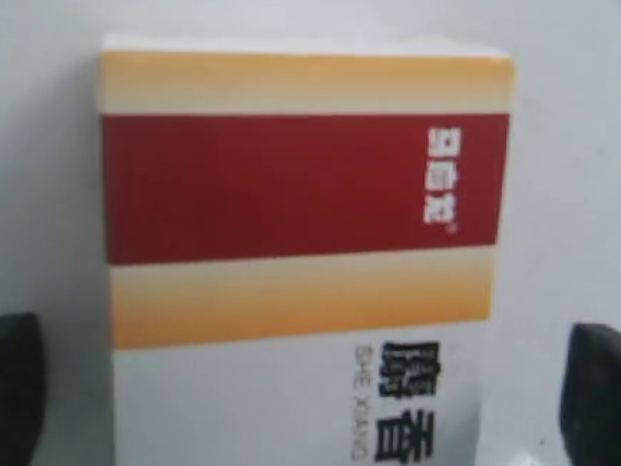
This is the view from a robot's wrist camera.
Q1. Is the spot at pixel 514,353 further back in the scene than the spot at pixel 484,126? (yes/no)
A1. yes

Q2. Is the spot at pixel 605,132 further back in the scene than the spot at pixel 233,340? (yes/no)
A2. yes

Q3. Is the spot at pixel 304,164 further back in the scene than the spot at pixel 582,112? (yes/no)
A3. no

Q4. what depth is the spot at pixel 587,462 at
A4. It's 114 millimeters away.

